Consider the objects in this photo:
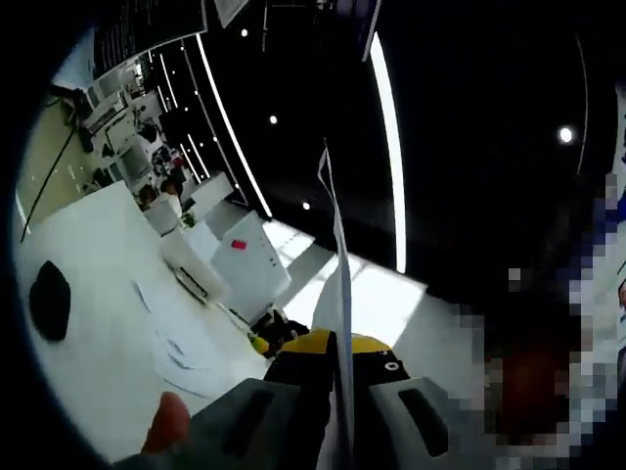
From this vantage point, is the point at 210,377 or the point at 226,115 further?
the point at 226,115

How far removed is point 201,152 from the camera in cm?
585.8

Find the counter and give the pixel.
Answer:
(92, 304)

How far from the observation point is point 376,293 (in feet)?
10.326

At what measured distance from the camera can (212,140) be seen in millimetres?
4856

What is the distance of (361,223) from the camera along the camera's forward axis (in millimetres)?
3512

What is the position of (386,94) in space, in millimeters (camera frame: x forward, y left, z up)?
(1375, -472, 1182)

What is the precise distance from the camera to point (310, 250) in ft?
14.078

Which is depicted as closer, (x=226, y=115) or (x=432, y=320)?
(x=432, y=320)

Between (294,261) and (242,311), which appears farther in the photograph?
(294,261)

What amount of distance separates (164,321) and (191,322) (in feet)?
0.598

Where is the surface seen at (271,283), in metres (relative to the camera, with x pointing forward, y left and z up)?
(1.779, 0.529, -0.421)

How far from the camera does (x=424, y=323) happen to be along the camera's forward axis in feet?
8.333

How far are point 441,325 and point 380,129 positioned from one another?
2.728 meters

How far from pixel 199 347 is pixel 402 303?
296.9cm

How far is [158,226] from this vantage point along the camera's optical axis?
1.345 meters

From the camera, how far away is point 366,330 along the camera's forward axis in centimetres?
270.3

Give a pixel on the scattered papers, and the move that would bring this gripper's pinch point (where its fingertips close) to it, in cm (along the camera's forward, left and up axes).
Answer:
[181,337], offset (23.5, 35.8, -19.3)

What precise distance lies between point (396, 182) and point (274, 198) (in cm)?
345.5
